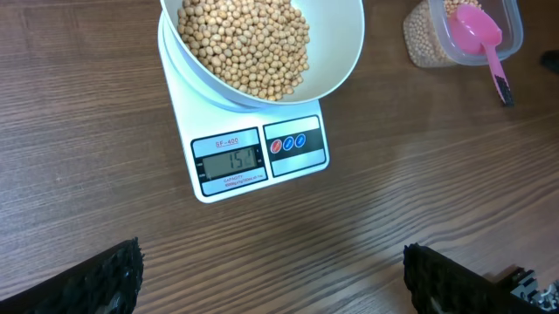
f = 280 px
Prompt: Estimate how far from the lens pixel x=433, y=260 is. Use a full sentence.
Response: Pixel x=433, y=260 is at a depth of 8.4 centimetres.

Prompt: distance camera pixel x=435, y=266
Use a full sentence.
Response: In this image, the depth of pixel x=435, y=266 is roughly 8.2 centimetres.

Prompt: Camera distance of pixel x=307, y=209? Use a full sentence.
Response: Looking through the camera, pixel x=307, y=209 is about 32.3 centimetres away.

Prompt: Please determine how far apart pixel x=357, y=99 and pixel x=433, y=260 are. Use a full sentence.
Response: Pixel x=357, y=99 and pixel x=433, y=260 are 30.5 centimetres apart.

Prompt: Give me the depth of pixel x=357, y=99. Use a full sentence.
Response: Pixel x=357, y=99 is at a depth of 36.5 centimetres.

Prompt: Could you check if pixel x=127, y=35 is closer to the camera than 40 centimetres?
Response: Yep.

